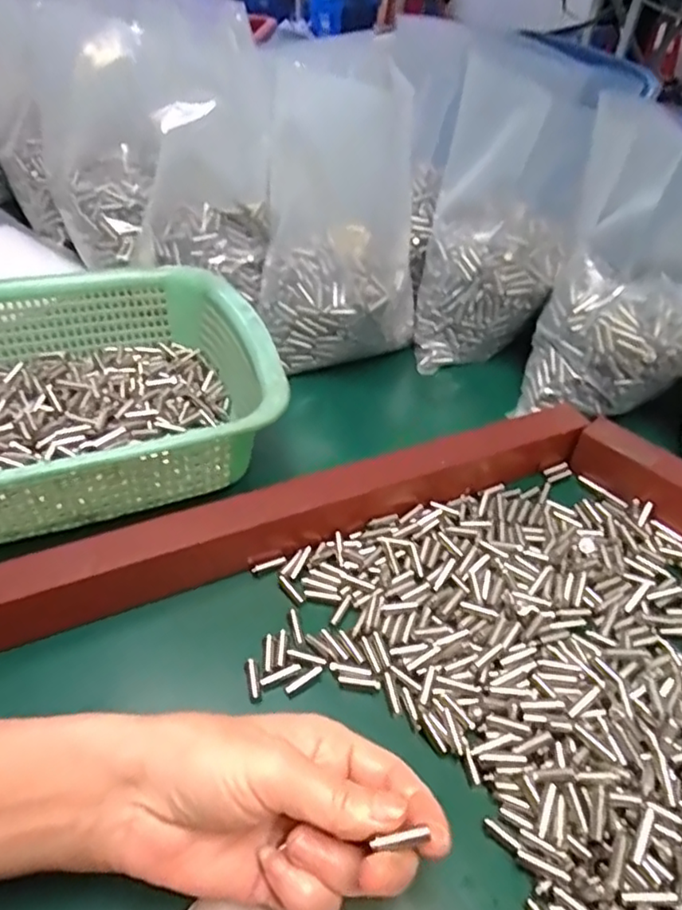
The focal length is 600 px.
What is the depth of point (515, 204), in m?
0.462
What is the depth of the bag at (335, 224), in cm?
49.2
